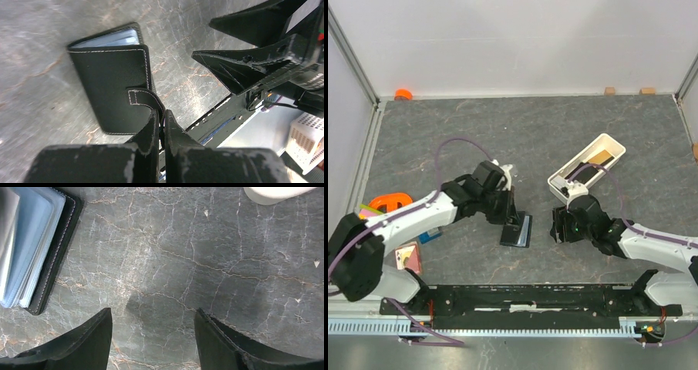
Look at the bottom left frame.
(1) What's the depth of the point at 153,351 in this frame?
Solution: 6.5 inches
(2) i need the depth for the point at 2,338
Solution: 7.9 inches
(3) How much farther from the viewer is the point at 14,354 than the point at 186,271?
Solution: 1.8 inches
